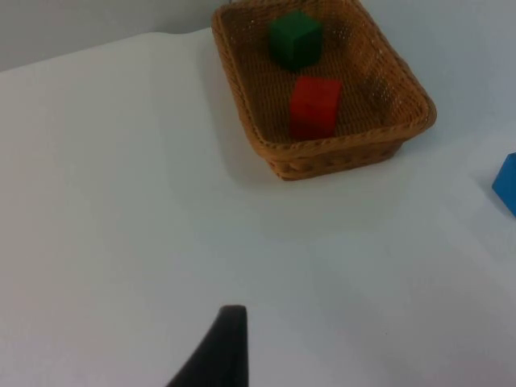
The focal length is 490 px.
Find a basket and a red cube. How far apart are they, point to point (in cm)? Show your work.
Basket: pixel (323, 153), depth: about 48.2 cm
Red cube: pixel (314, 106), depth: about 51.7 cm
Difference across the image: about 5.3 cm
Depth difference = 51.7 - 48.2 = 3.5 cm
Total distance = sqrt(difference across the image^2 + depth difference^2) = sqrt(5.3^2 + 3.5^2) = 6.4 cm
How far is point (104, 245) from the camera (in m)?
0.483
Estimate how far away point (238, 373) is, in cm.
8.6
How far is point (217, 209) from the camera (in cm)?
51.0
